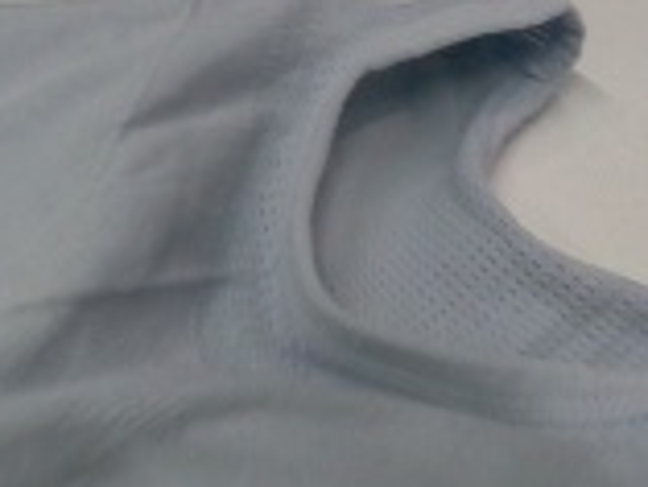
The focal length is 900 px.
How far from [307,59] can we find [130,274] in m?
0.083

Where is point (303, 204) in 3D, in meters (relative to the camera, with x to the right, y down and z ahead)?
(-0.006, -0.009, 0.223)

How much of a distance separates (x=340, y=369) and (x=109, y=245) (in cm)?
6.0

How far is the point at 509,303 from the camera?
0.730 ft

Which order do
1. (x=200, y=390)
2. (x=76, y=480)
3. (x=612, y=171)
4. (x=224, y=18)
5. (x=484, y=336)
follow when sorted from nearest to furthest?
(x=76, y=480) < (x=200, y=390) < (x=484, y=336) < (x=224, y=18) < (x=612, y=171)

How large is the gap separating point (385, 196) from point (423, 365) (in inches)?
2.69

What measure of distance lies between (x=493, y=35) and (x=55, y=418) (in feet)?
0.572

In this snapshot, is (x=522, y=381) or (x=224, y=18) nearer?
(x=522, y=381)

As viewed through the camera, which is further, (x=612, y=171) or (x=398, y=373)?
(x=612, y=171)

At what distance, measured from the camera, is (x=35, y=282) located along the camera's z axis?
0.196 metres

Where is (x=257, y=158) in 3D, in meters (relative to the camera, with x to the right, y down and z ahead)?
(-0.017, -0.021, 0.231)

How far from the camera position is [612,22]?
0.329m

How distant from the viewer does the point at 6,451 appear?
0.171 m

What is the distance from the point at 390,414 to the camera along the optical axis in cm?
19.3

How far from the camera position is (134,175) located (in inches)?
8.42

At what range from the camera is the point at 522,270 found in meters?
0.225

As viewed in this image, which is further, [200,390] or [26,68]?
[26,68]

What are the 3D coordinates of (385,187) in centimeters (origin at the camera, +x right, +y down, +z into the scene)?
(1.6, -1.5, 25.4)

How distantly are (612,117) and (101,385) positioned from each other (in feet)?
0.597

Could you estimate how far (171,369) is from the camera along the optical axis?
19.7cm

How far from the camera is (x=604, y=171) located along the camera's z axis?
10.76 inches

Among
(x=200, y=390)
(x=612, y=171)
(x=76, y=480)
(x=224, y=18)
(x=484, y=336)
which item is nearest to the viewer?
(x=76, y=480)

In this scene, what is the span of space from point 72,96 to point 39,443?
9.4cm
